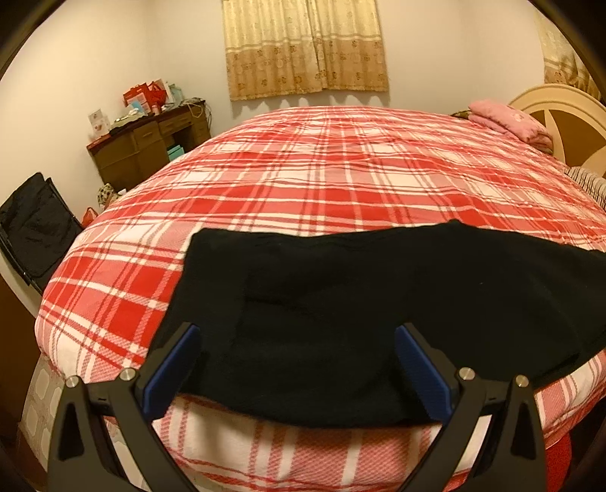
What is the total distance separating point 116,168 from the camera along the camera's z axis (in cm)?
132.5

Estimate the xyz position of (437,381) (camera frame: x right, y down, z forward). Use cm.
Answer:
(5.0, 4.4, 6.3)

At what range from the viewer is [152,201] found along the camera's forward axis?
0.297m

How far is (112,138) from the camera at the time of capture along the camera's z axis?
3.758 ft

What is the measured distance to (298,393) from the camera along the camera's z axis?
0.108 m

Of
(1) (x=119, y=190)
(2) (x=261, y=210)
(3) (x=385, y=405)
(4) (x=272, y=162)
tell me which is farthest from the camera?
(1) (x=119, y=190)

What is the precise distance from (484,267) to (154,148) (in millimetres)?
1949

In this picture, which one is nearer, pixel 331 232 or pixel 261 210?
pixel 331 232

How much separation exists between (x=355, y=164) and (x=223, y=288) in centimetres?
30.9

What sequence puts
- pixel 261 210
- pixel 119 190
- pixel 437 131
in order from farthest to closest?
1. pixel 119 190
2. pixel 437 131
3. pixel 261 210

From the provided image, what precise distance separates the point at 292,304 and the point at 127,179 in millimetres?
1910

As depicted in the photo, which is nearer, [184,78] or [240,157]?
[240,157]

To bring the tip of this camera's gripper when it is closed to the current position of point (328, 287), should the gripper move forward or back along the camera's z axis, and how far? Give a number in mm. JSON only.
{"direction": "forward", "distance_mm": 31}

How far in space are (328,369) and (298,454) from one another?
0.185ft

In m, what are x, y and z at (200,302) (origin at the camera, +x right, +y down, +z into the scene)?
(-0.064, 0.030, 0.146)

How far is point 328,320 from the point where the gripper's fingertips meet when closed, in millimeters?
25

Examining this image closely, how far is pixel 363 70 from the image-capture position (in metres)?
1.540

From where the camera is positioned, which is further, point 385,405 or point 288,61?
point 288,61

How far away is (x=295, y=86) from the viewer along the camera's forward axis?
1.736 meters

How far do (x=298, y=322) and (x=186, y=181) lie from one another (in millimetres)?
315

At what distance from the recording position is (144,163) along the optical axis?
133.9 cm

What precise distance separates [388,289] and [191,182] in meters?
0.329

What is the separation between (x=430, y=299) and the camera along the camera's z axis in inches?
5.89

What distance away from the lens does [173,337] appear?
9.0cm

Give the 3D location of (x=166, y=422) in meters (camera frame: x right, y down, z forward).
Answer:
(-0.083, 0.105, 0.104)

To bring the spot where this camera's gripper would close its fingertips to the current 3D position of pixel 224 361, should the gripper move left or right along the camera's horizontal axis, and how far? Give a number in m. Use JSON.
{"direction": "left", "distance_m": 0.041}

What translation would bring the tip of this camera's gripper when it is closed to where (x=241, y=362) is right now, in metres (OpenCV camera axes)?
(-0.031, 0.025, -0.010)
